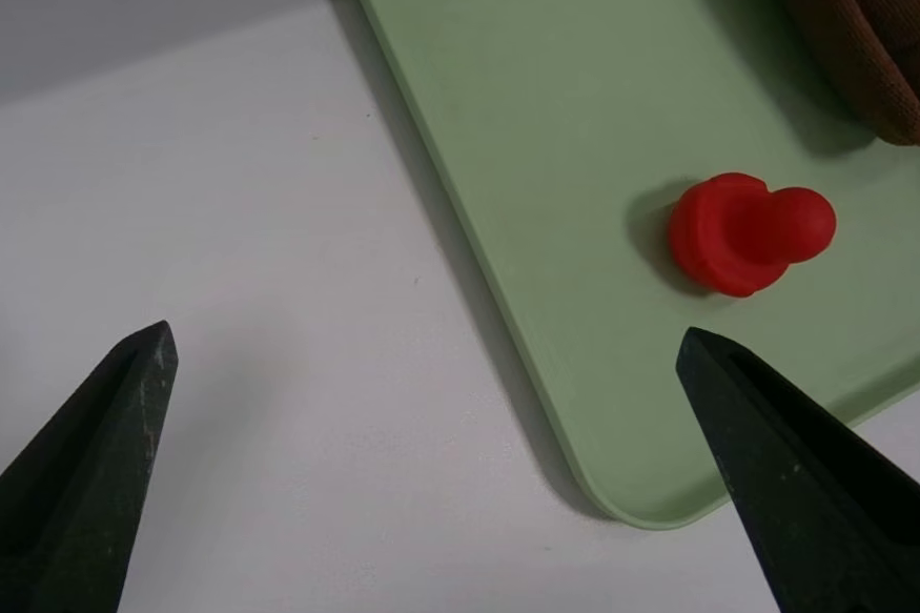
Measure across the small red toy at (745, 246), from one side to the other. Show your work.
True size: about 4.3 cm
Edges: (734, 296), (762, 180)
Apparent size = sqrt((762 - 734)^2 + (296 - 180)^2) = 119 px
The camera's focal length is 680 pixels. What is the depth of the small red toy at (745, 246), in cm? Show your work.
Distance = focal length * true size / apparent size = 680 * 4.3 / 119 = 24.6 cm
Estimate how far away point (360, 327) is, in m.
0.236
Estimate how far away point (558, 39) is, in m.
0.262
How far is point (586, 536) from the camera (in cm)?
24.5
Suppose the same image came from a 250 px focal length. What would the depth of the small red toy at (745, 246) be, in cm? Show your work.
Distance = focal length * true size / apparent size = 250 * 4.3 / 119 = 9.0 cm
